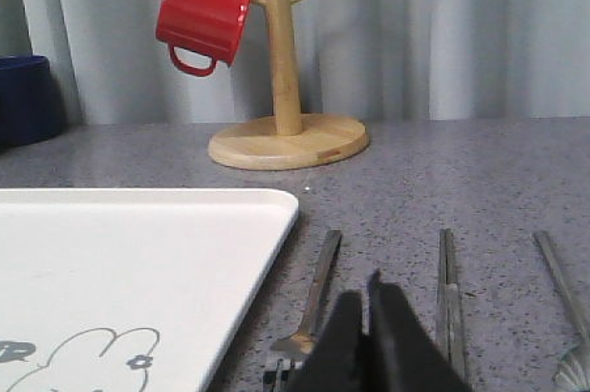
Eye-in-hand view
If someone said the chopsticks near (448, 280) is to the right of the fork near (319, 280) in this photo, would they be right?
yes
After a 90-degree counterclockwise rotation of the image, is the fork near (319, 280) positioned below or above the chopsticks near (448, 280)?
below
